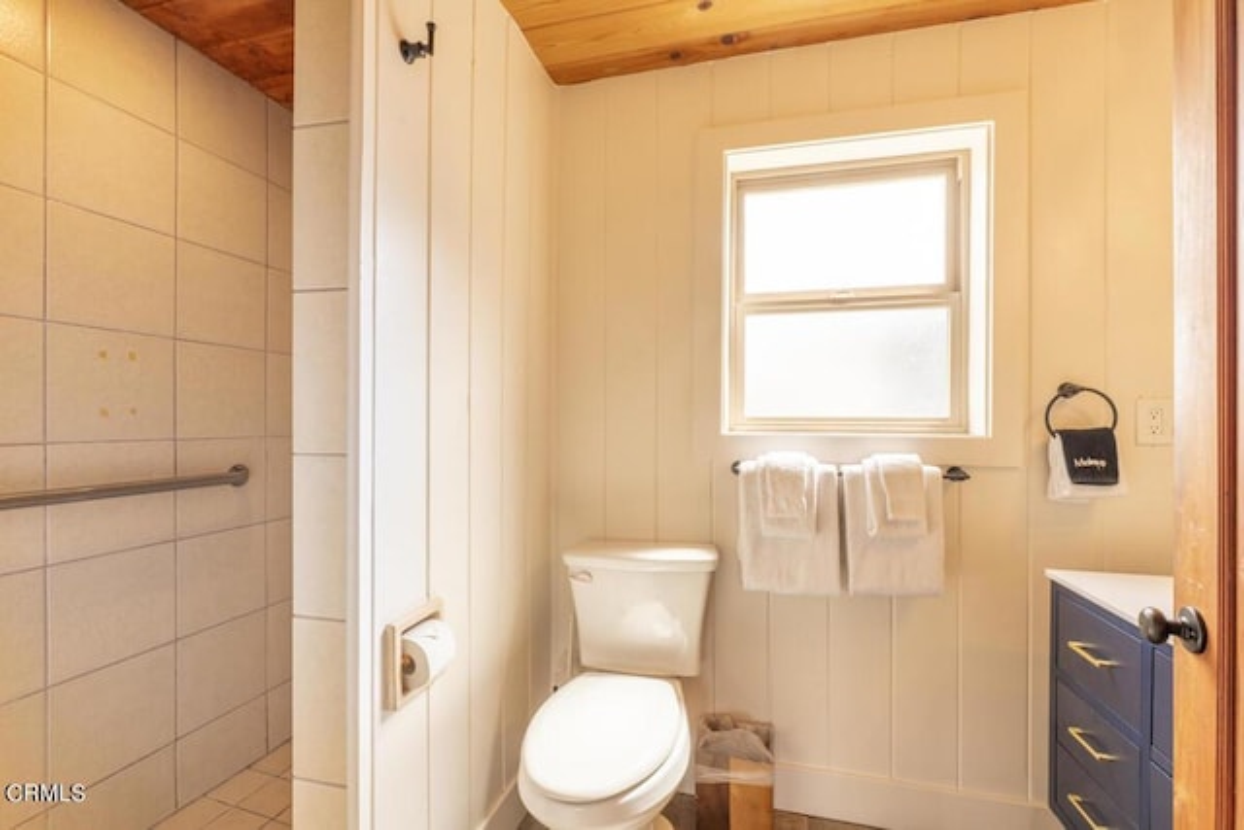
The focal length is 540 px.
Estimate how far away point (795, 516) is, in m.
1.524
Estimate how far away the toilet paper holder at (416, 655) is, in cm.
101.8
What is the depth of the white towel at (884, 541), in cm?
147.3
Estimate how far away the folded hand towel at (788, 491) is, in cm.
149.6
